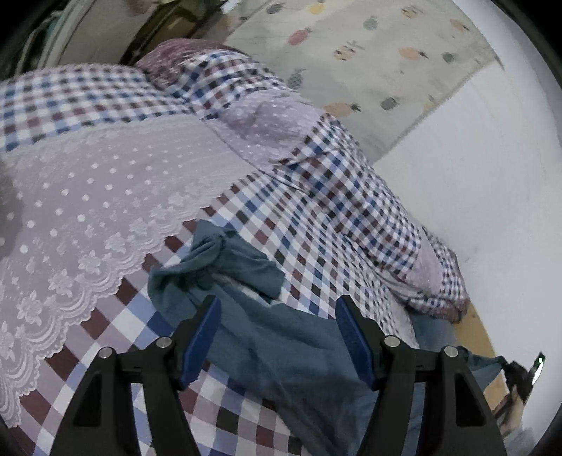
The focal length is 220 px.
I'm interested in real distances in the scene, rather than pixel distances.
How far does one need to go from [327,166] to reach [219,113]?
359 mm

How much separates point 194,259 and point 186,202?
0.133 m

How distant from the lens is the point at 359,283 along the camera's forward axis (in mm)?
574

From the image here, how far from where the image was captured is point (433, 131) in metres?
0.842

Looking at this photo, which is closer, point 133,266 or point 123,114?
point 133,266

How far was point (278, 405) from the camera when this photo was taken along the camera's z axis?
0.197 metres

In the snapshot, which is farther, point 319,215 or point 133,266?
point 319,215

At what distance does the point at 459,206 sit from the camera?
100.6 cm

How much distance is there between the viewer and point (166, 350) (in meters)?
0.065

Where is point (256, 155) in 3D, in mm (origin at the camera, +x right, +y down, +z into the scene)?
(-61, -247, 578)

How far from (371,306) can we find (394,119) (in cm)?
95.2

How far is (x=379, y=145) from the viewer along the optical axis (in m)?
0.972

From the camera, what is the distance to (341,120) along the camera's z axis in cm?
94.9

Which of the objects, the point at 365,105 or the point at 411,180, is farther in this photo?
the point at 411,180

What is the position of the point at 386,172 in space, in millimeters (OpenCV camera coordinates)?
(593, -384, 1035)

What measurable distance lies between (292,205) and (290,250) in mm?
190

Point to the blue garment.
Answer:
(281, 337)

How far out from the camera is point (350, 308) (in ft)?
0.319
